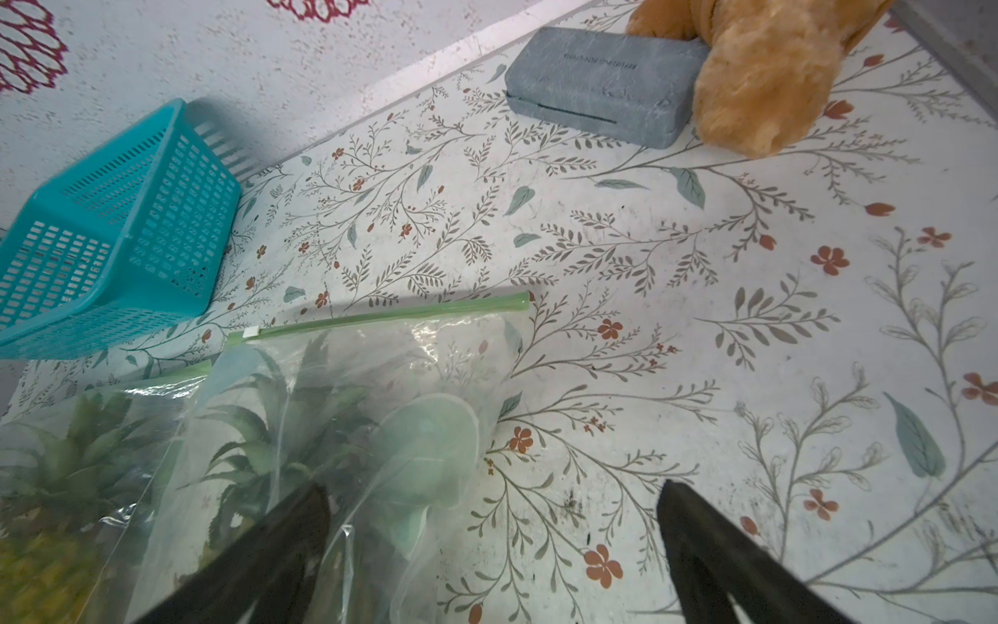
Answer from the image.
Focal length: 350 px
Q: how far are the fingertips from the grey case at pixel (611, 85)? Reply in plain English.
Straight-line range from the fingertips to the grey case at pixel (611, 85): 286 mm.
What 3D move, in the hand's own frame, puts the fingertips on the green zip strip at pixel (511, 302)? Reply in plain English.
In the tool frame, the offset from the fingertips to the green zip strip at pixel (511, 302) is 10 mm to the right, 21 mm down and 161 mm forward.
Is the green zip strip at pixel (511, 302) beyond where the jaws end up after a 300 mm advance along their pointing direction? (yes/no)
No
